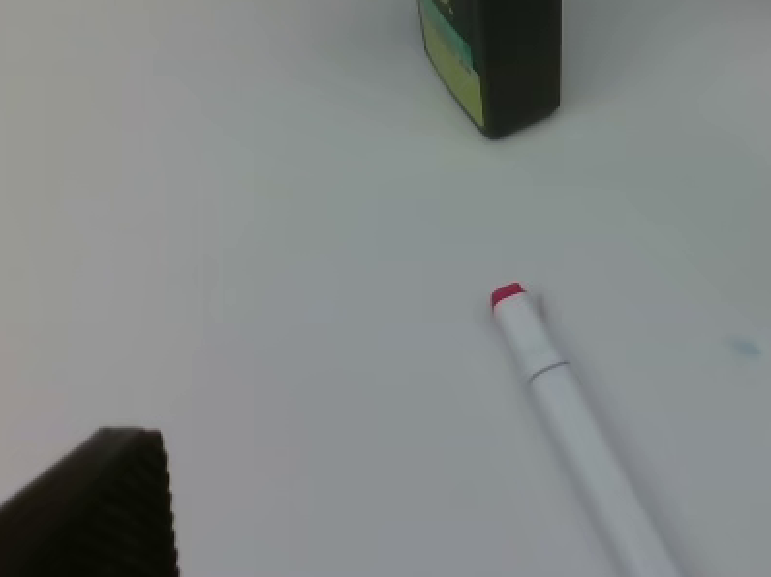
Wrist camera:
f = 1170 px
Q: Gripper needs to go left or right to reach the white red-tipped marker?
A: Right
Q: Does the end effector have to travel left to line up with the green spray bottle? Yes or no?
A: Yes
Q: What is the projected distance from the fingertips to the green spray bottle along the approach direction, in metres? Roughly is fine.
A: Roughly 0.30 m
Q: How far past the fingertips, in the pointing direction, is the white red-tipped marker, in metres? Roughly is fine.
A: Roughly 0.22 m
